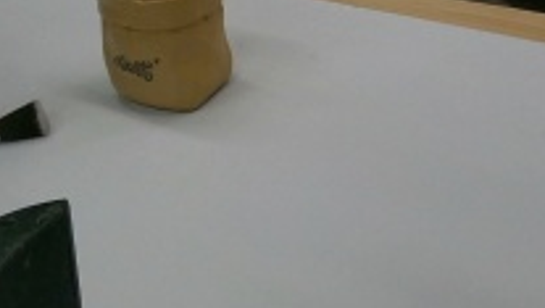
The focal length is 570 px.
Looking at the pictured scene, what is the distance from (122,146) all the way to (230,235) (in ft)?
0.361

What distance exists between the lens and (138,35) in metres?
0.350

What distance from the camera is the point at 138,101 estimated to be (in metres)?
0.381

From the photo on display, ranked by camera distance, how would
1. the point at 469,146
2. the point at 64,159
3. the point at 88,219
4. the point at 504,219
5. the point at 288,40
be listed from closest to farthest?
the point at 504,219
the point at 88,219
the point at 469,146
the point at 64,159
the point at 288,40

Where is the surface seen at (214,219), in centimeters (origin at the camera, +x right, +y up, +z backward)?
(-3.0, -3.4, -29.3)

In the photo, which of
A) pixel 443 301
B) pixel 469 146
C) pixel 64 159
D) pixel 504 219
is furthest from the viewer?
pixel 64 159

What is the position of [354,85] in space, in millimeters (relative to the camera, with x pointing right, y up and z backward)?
(55, 46, -387)

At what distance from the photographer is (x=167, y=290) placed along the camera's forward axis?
0.259 m

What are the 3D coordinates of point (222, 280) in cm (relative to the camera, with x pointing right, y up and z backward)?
(-2.3, -5.8, -26.1)

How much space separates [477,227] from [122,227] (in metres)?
0.178

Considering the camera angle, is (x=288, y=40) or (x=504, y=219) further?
(x=288, y=40)

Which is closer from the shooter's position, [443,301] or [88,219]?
[443,301]

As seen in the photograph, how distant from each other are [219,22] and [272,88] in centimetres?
5.7

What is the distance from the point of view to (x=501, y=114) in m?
0.346

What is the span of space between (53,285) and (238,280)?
182 millimetres

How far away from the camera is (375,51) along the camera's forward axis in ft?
1.387

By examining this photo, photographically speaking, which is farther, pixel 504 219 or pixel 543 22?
pixel 543 22

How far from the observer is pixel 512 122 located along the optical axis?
0.339 meters

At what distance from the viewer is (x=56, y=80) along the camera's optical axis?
1.417 ft

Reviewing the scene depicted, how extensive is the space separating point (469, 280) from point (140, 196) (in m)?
0.175

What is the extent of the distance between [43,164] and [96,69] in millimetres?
116

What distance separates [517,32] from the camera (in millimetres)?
463

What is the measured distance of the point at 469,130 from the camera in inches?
13.23
